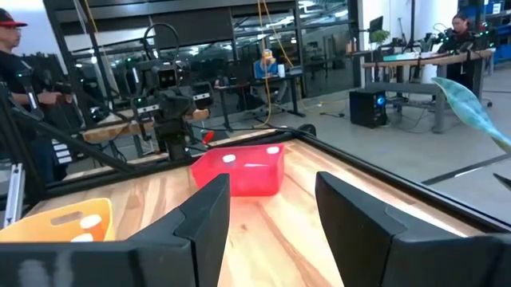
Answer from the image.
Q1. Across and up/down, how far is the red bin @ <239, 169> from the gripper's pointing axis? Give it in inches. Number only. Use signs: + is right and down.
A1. [-1.6, 6.7]

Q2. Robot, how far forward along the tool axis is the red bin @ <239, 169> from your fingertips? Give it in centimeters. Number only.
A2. 35.4

